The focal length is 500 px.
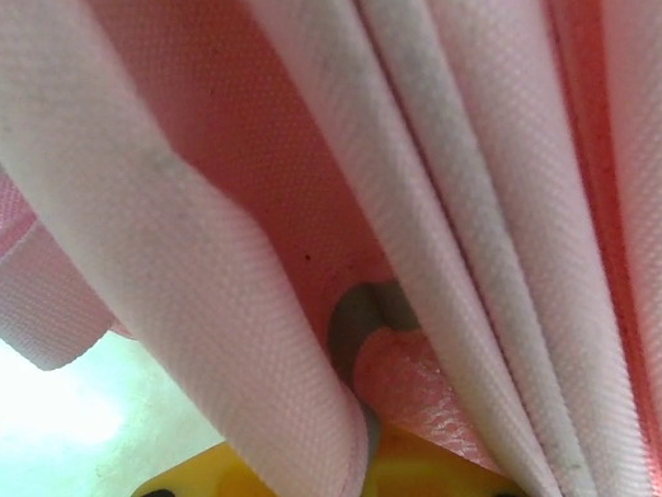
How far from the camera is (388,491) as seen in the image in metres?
0.070

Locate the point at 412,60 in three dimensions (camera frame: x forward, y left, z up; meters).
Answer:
(0.050, -0.008, 0.019)

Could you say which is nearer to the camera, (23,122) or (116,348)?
(23,122)

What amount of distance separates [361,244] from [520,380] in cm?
3.0

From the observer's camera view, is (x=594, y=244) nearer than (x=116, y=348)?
Yes

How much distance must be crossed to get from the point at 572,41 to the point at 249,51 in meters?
0.039

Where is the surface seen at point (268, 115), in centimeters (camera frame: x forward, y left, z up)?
(6.8, 0.8, 1.8)

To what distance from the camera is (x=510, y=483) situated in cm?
6.5

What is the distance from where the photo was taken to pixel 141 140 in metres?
0.047

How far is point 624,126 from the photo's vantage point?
0.191 ft

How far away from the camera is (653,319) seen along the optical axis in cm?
6.5

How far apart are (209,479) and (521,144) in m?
0.057

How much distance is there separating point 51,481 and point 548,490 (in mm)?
131

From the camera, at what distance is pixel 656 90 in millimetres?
55

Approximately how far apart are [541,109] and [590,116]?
11 mm

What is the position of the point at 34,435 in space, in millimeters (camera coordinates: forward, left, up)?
(130, 79, -50)

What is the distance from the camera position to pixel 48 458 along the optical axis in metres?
0.133

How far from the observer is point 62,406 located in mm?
132

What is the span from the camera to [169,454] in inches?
5.78

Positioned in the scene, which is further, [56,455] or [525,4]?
[56,455]

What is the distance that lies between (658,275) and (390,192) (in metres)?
0.037
